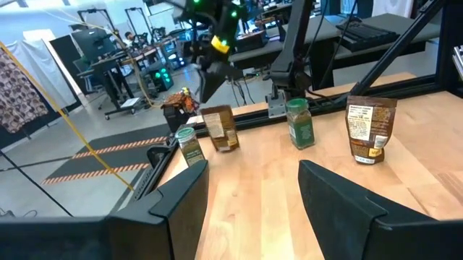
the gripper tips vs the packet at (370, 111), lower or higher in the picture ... lower
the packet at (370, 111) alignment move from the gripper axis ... 22.8 cm to the right, 4.9 cm down
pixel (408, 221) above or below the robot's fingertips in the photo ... below
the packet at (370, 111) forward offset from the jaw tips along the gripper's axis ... 29.8 cm
